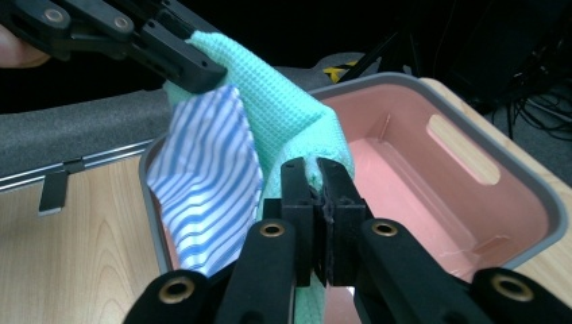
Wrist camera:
### Please tell me the depth of pixel (460, 62) as seen from the camera.
A) 134.9 centimetres
B) 52.8 centimetres
C) 84.4 centimetres
A) 134.9 centimetres

### please estimate depth for pixel (112, 239)
A) 26.7 centimetres
B) 43.9 centimetres
C) 16.2 centimetres
D) 9.8 centimetres
A) 26.7 centimetres

### In this picture, how far from the camera is pixel (532, 115)?
A) 75.2 centimetres
B) 143.8 centimetres
C) 20.6 centimetres
D) 39.4 centimetres
B) 143.8 centimetres

### Where along the depth axis is pixel (217, 141), counting from the camera?
A) 15.1 centimetres
B) 7.5 centimetres
A) 15.1 centimetres

